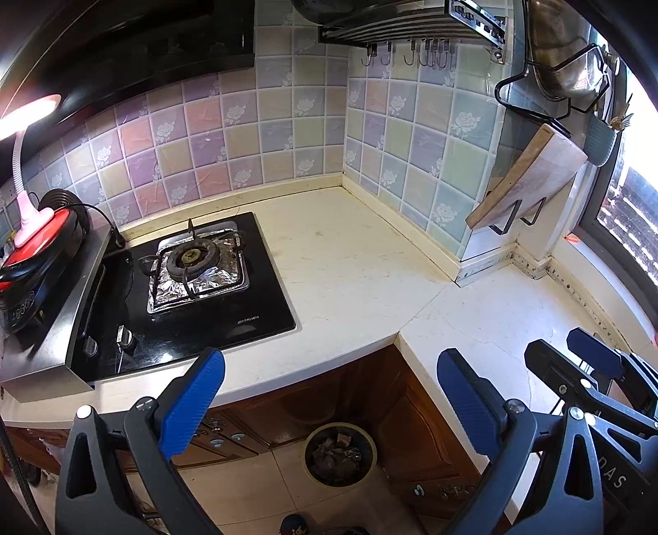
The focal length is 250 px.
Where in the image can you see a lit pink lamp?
(29,218)

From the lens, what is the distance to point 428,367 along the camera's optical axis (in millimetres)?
351

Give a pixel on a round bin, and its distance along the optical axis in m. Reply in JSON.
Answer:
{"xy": [340, 455], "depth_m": 0.773}

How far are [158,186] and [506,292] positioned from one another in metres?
0.938

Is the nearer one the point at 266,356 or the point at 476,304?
the point at 266,356

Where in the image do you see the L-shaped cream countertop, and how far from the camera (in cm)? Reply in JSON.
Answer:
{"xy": [354, 264], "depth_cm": 52.7}

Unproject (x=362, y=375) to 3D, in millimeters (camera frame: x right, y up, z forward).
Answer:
(80, -216, 532)

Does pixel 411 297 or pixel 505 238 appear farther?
pixel 505 238

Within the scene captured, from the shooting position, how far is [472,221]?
0.366 meters

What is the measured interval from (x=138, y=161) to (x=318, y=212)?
0.545 meters

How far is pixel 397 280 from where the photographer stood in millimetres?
491

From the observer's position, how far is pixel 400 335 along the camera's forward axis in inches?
15.76

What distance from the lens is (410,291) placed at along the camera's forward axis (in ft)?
1.544

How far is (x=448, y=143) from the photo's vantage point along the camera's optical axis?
1.298 feet

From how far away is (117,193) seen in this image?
50.9cm

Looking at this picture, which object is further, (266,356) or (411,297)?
(411,297)

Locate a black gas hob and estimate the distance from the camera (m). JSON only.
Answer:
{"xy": [185, 296], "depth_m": 0.429}

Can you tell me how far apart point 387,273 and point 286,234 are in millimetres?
257

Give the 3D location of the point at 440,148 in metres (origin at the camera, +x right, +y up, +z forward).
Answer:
(0.224, 0.257, 0.419)

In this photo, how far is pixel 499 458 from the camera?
1.72 inches

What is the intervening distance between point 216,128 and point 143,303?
477 millimetres
